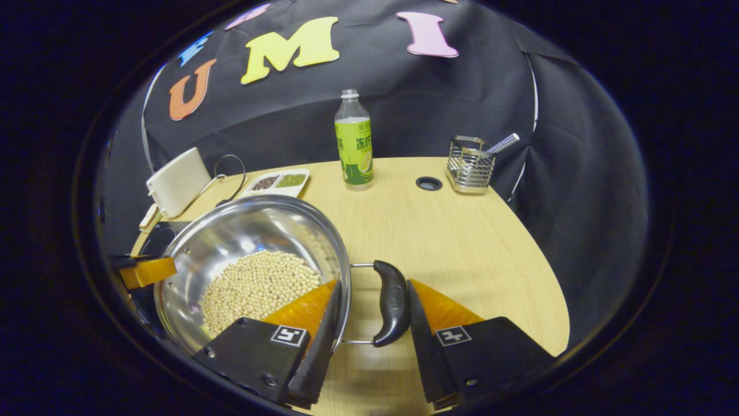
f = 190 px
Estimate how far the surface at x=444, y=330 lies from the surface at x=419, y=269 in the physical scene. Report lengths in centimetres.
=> 14.4
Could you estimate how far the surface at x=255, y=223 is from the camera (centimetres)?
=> 21.9
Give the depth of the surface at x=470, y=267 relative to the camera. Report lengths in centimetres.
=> 20.1
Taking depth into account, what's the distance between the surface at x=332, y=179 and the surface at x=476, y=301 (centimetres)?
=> 37.3
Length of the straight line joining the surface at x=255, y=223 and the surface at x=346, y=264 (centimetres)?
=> 16.4
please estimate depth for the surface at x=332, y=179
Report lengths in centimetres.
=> 40.3
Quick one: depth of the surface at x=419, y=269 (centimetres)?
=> 20.9
